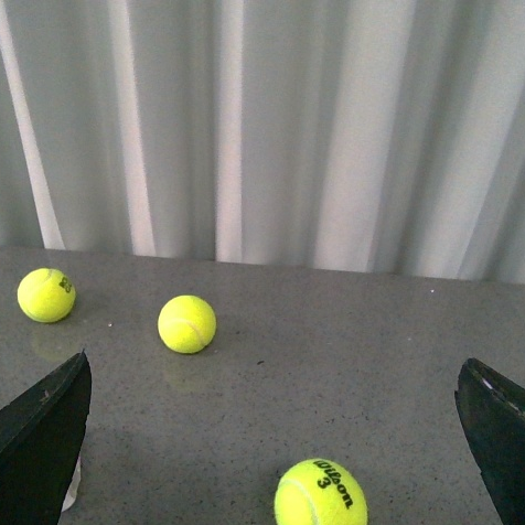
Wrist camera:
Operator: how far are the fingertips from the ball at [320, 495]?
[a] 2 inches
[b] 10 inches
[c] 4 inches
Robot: [b]
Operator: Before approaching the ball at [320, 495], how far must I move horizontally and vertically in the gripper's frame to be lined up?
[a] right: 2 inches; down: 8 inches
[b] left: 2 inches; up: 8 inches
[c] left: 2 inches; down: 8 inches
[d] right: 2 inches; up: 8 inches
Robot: [a]
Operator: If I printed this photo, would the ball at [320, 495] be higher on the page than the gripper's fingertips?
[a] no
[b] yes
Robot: [a]
